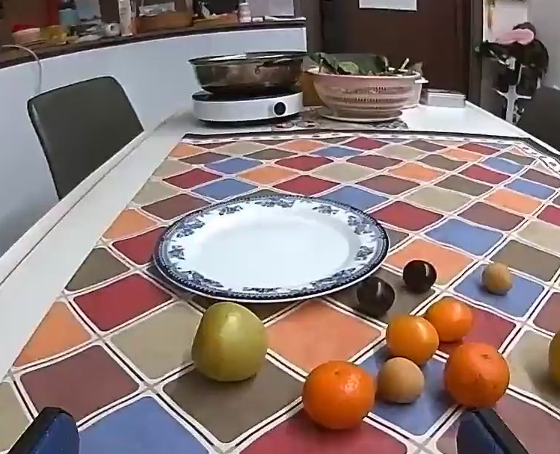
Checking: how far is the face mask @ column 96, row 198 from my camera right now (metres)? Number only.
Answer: Not found.
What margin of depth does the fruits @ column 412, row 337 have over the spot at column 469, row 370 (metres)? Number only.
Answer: 0.039
